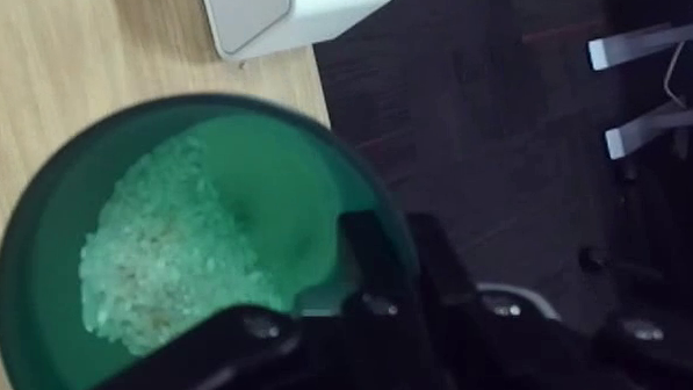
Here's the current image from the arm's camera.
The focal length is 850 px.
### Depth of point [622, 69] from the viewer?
315.7 cm, roughly.

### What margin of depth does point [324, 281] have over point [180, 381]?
It's 6.6 cm farther away.

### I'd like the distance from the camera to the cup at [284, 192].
Its depth is about 17.3 cm.

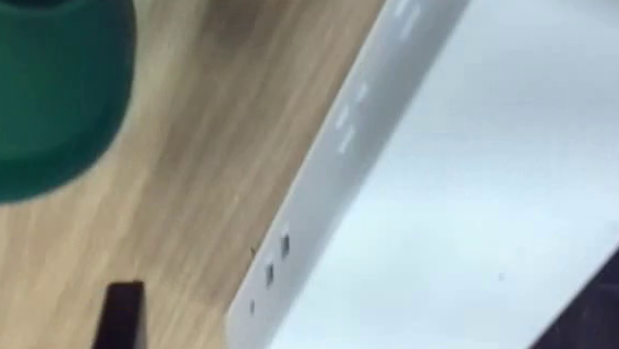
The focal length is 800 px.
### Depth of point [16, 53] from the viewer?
23.2 cm, roughly.

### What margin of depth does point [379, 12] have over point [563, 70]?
It's 5.0 cm farther away.

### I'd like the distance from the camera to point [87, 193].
Its depth is about 29.3 cm.

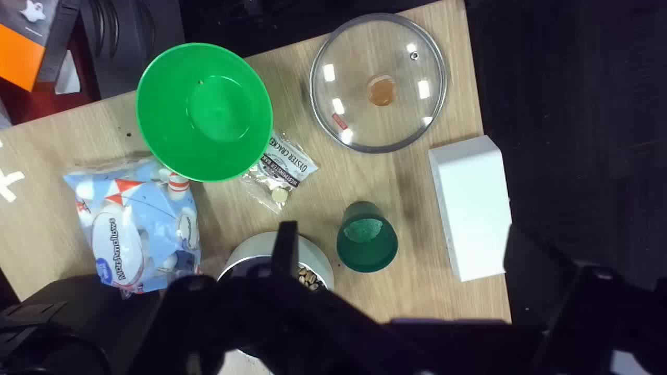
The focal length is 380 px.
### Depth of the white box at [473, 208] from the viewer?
49.1 cm, roughly.

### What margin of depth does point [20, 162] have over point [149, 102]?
It's 8.6 cm farther away.

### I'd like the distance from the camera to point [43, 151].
Its depth is about 53.5 cm.

